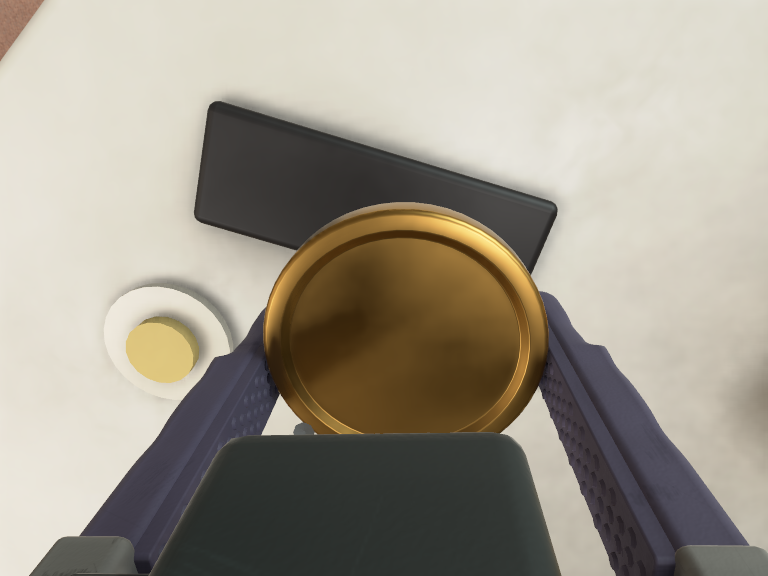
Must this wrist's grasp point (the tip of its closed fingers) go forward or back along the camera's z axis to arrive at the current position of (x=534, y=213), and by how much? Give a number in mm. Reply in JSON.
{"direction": "forward", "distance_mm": 100}

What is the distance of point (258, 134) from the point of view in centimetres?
26.2

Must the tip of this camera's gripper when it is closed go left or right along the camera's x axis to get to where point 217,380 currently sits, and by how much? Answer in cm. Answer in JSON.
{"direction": "left", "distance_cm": 5.0}

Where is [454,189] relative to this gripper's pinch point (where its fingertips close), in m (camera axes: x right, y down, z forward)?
(0.030, -0.064, 0.098)

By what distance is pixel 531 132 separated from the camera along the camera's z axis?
0.264 meters

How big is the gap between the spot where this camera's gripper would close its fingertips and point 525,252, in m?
0.134

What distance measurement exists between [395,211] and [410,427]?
0.062 meters

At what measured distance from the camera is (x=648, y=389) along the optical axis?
0.318 meters

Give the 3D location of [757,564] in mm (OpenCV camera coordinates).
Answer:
(50, 37, 66)

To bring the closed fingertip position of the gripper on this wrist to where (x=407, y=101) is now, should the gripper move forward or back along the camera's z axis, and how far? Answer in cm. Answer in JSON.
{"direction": "forward", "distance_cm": 9.4}

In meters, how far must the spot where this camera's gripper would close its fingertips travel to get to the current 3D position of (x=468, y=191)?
0.122

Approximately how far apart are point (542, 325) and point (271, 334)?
6.9 centimetres

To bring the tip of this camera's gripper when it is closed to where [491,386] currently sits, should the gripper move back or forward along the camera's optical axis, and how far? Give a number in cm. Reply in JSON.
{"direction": "back", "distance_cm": 3.7}

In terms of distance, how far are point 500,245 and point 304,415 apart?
7.1 centimetres

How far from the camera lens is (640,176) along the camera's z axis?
10.57 inches

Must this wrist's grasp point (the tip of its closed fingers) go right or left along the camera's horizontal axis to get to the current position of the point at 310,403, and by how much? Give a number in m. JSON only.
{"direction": "left", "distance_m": 0.029}

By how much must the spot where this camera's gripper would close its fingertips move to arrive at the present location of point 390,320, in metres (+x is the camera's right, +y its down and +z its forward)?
(-0.006, -0.002, -0.043)

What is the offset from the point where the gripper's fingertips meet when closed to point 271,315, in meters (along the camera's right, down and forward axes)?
(-0.037, -0.004, -0.043)

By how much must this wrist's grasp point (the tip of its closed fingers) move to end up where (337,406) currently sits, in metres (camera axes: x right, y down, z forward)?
(-0.021, 0.023, -0.032)

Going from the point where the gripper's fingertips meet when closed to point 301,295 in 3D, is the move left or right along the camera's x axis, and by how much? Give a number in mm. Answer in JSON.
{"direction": "left", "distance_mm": 29}
